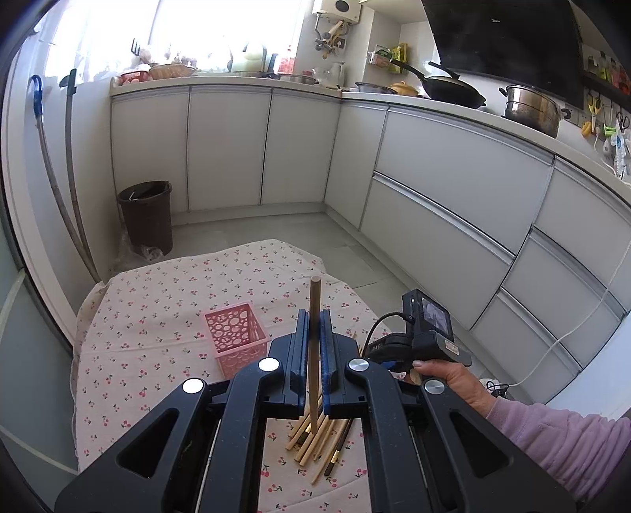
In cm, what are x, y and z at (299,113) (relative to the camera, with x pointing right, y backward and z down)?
(-8.6, -109.8, -74.4)

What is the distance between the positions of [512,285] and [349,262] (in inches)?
28.70

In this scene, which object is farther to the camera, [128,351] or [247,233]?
[247,233]

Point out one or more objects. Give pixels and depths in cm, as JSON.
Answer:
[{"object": "pink perforated plastic basket", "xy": [236, 336], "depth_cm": 36.1}]

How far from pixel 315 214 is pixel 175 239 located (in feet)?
2.778

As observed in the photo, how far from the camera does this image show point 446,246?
0.781 meters

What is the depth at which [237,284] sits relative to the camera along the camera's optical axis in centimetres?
50.2

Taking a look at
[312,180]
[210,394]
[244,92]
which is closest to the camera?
[210,394]

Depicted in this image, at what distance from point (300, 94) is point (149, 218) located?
0.927 metres

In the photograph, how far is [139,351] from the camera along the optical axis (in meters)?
0.315

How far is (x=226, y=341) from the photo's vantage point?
1.165ft

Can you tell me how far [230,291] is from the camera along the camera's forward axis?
0.478 m

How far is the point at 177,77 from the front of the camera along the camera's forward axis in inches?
28.27

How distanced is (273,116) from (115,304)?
107.0 cm

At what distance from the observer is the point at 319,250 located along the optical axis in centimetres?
118.8

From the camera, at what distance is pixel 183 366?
0.322 m

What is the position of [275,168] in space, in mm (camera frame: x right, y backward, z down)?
(-213, -1230, -478)

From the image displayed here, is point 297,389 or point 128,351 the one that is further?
point 128,351
